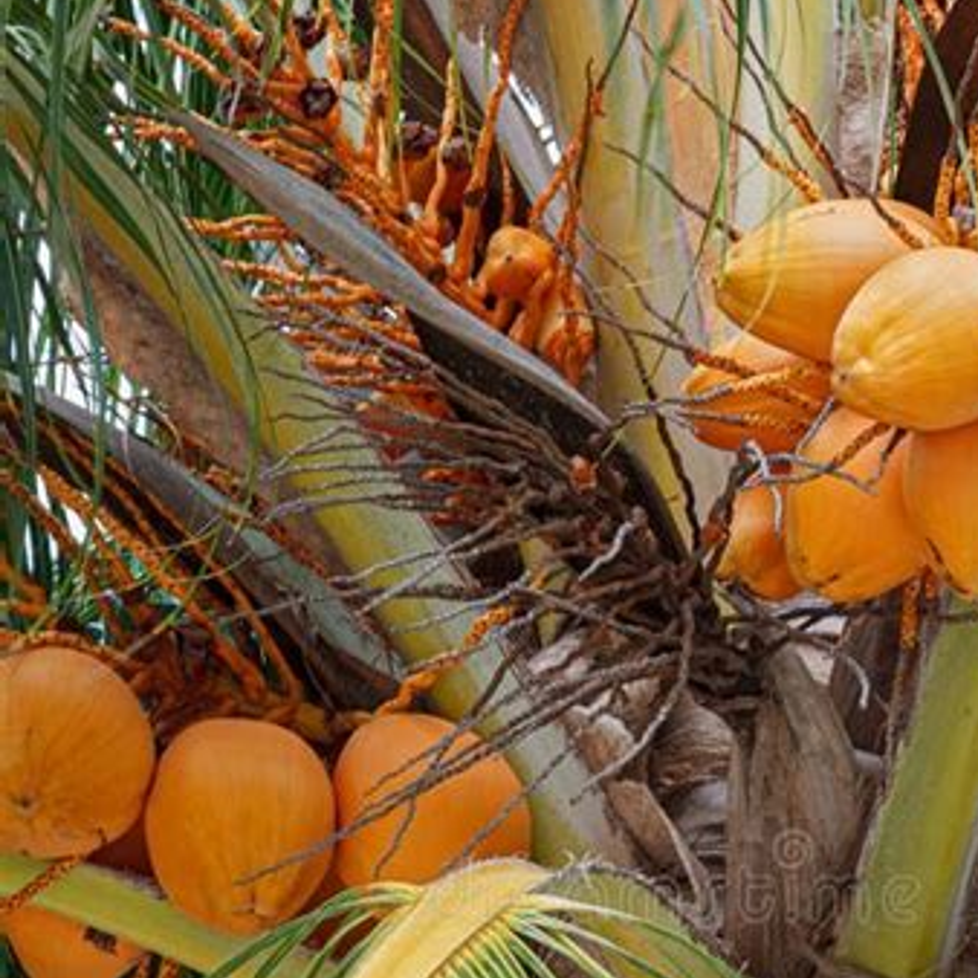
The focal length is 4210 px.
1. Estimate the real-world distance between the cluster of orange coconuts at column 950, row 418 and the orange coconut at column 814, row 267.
About 0.7 ft
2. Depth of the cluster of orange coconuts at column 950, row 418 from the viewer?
About 12.0 ft
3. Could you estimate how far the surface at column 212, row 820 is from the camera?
About 14.3 ft
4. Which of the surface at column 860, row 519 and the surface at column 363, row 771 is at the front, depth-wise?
The surface at column 860, row 519
